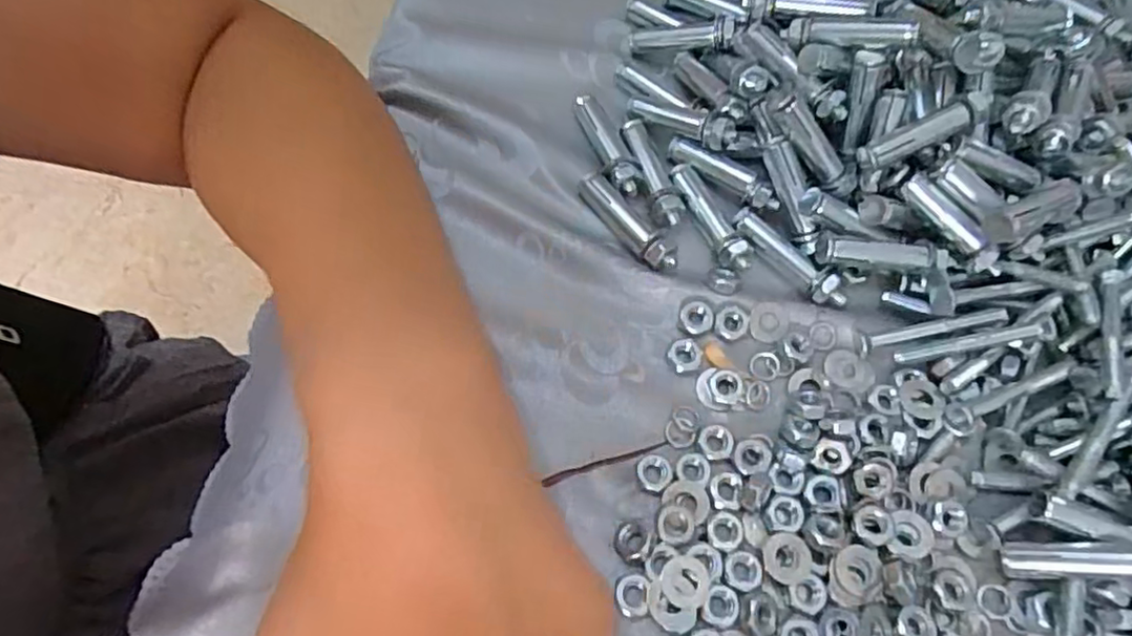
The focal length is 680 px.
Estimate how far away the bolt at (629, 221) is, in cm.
28.4
